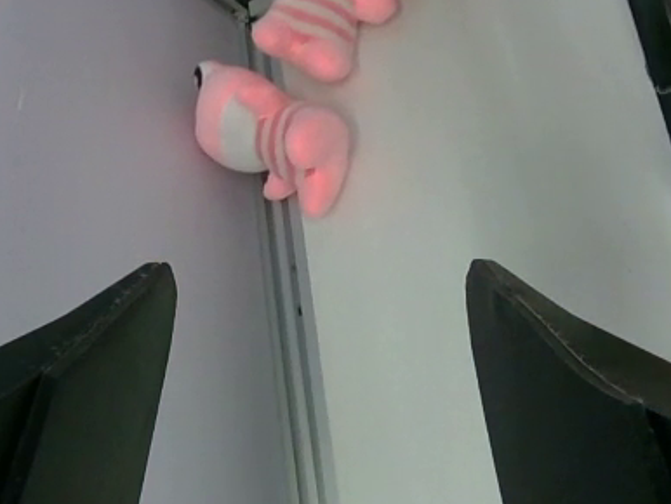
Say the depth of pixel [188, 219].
About 62.7 centimetres
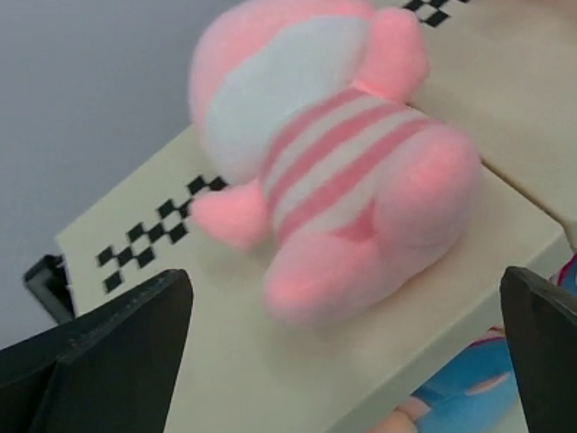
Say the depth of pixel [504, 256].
About 22.9 centimetres
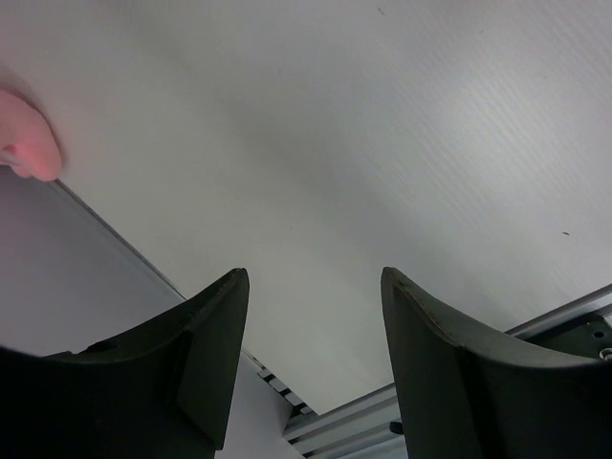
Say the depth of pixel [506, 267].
About 30.9 centimetres
